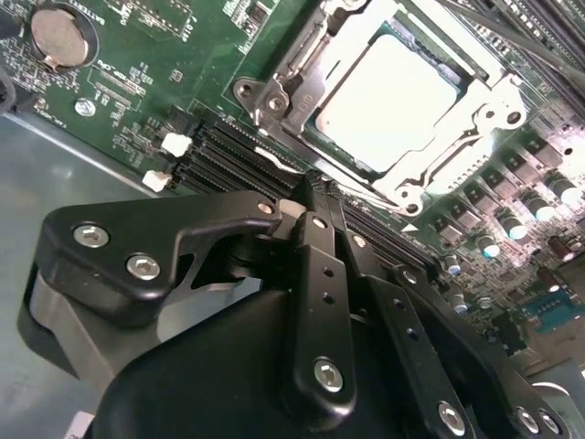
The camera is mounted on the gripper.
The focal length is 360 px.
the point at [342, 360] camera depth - 7 centimeters
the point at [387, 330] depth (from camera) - 8 centimeters
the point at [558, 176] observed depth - 16 centimeters
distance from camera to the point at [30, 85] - 15 centimeters
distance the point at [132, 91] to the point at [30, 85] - 4 centimeters
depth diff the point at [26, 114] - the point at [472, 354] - 6 centimeters
